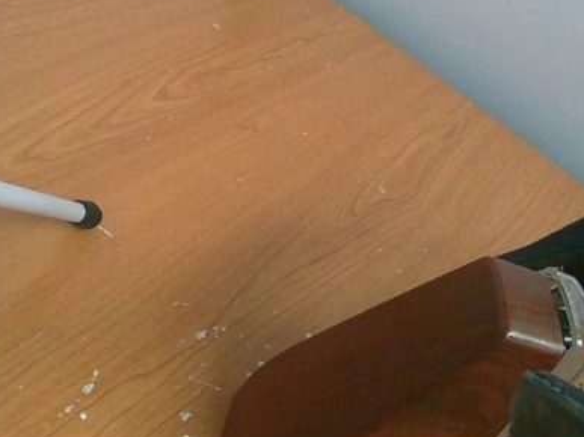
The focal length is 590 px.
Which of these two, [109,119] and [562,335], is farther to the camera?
[109,119]

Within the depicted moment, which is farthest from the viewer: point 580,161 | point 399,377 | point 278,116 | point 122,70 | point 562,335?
point 580,161

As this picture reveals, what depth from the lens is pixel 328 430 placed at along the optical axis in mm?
268

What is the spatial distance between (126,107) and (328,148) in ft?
0.632

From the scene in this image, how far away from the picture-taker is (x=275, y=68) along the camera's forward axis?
2.024ft

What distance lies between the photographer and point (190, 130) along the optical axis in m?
0.508

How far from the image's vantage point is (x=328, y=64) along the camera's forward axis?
662 millimetres

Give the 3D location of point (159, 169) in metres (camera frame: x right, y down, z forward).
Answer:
(-0.107, -0.040, 0.465)

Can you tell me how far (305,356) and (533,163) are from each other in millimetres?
483

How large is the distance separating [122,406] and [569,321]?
0.785 ft

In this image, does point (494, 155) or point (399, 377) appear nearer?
point (399, 377)

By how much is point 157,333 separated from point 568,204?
482mm

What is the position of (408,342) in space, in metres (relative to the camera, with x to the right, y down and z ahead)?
(0.046, 0.050, 0.246)

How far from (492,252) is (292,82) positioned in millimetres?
254

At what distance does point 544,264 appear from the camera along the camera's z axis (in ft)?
0.953

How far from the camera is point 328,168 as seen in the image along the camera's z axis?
54.8 centimetres

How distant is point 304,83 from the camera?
618mm

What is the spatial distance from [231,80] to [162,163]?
0.146 meters

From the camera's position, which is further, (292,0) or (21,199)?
(292,0)

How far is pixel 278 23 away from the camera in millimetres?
679

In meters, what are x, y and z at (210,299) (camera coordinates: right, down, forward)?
(-0.057, 0.056, 0.409)

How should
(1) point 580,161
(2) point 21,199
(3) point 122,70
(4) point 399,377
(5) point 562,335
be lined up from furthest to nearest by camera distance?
1. (1) point 580,161
2. (3) point 122,70
3. (2) point 21,199
4. (4) point 399,377
5. (5) point 562,335

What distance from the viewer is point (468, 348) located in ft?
0.729
